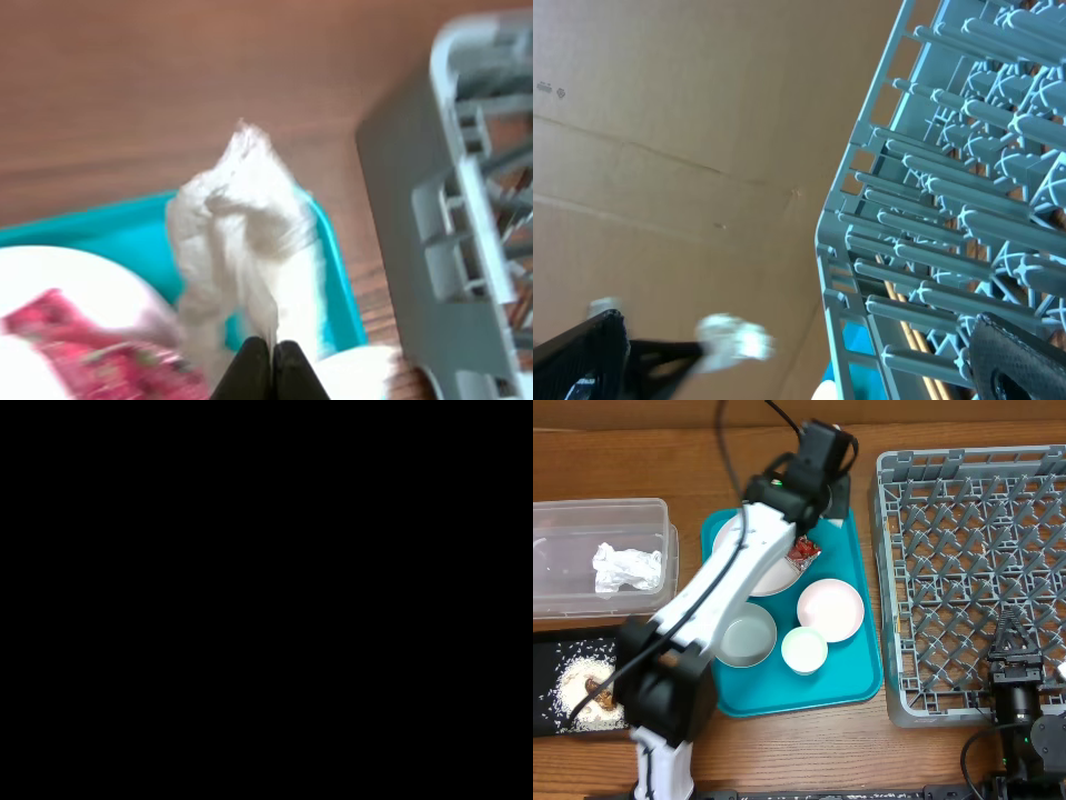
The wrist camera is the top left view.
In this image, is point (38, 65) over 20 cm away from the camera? yep
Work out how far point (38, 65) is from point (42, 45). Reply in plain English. That's roughly 1.5 cm.
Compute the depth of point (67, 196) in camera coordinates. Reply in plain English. That's 28.7 cm.
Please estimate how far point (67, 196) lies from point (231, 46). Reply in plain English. Approximately 14.9 cm.
